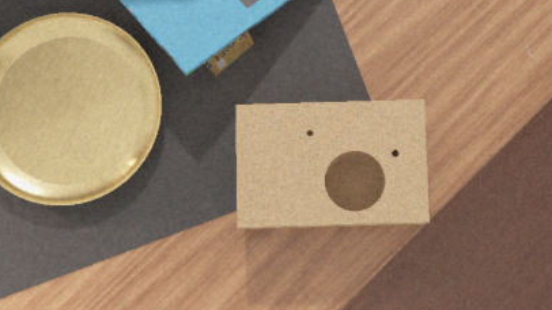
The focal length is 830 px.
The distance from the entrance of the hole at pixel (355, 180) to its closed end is 3cm.
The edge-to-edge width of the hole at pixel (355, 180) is 4cm.
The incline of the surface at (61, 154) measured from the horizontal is 0 degrees.
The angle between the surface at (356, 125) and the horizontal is 0 degrees.
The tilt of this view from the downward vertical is 8 degrees.
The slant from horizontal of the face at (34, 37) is 23 degrees.
